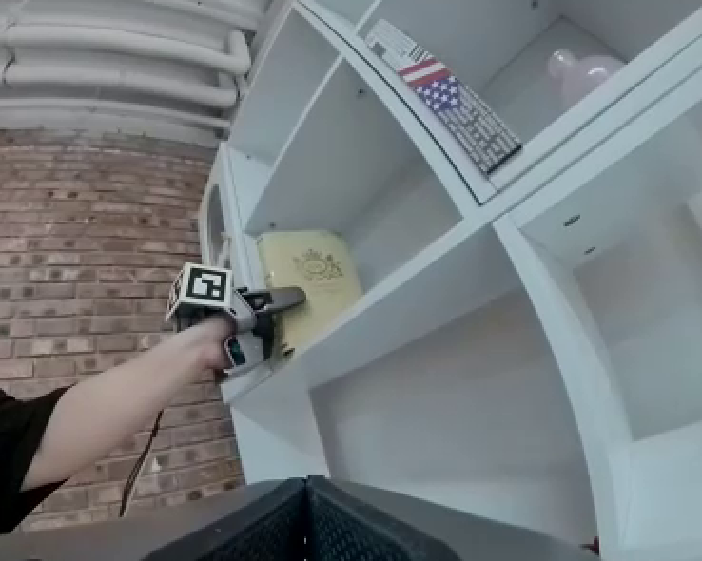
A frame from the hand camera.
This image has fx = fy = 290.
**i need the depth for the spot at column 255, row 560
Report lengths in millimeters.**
56mm

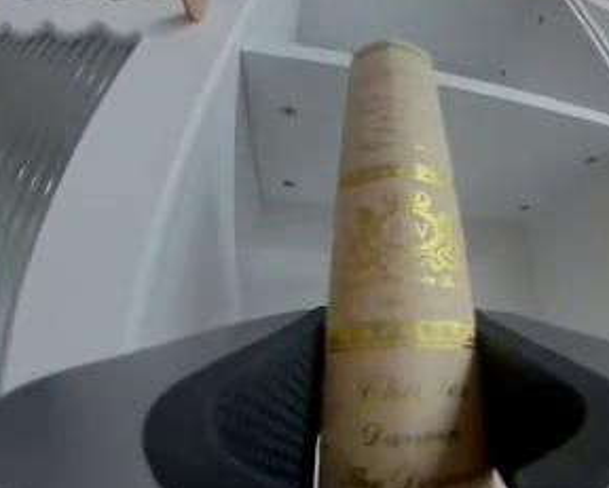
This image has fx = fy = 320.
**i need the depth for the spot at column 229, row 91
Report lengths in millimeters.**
193mm

